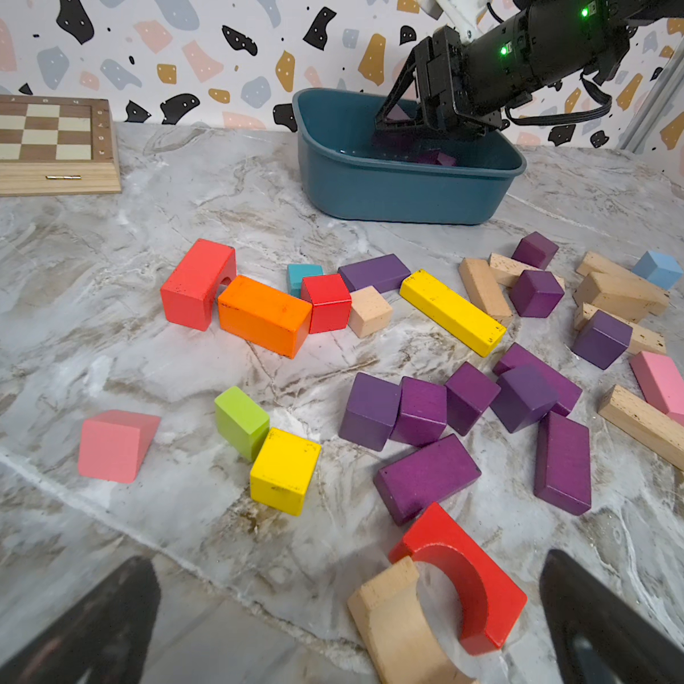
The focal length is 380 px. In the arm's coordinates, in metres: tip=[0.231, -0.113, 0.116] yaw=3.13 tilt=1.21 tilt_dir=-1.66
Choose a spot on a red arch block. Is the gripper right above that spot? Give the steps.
Red arch block: pixel (437, 542)
Going straight down, the gripper lands at: (305, 639)
Gap right in the picture: about 0.058 m
Gap up in the picture: about 0.033 m
Picture right, in the arm's axes = (cos(yaw), sin(yaw)) = (cos(3.13), sin(3.13)) = (-1.000, 0.012)
Picture up, in the arm's axes = (-sin(yaw), cos(yaw)) = (-0.012, -1.000)
Move = gap right * picture right + gap up * picture up = 0.058 * (-1.000, 0.012) + 0.033 * (-0.012, -1.000) = (-0.058, -0.032) m
Target = tip + move = (0.231, -0.113) + (-0.058, -0.032) = (0.173, -0.145) m
Length of the move = sqrt((-0.058)^2 + (-0.032)^2) = 0.066 m
Lined up (within 0.02 m)? 0.066 >= 0.02, so no
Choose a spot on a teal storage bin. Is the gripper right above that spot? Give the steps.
Teal storage bin: pixel (361, 181)
Going straight down, the gripper lands at: (305, 639)
Gap right in the picture: about 0.022 m
Gap up in the picture: about 0.321 m
Picture right, in the arm's axes = (cos(yaw), sin(yaw)) = (cos(3.13), sin(3.13)) = (-1.000, 0.012)
Picture up, in the arm's axes = (-sin(yaw), cos(yaw)) = (-0.012, -1.000)
Move = gap right * picture right + gap up * picture up = 0.022 * (-1.000, 0.012) + 0.321 * (-0.012, -1.000) = (-0.026, -0.321) m
Target = tip + move = (0.231, -0.113) + (-0.026, -0.321) = (0.205, -0.434) m
Length of the move = sqrt((-0.026)^2 + (-0.321)^2) = 0.322 m
Lined up (within 0.02 m)? 0.322 >= 0.02, so no
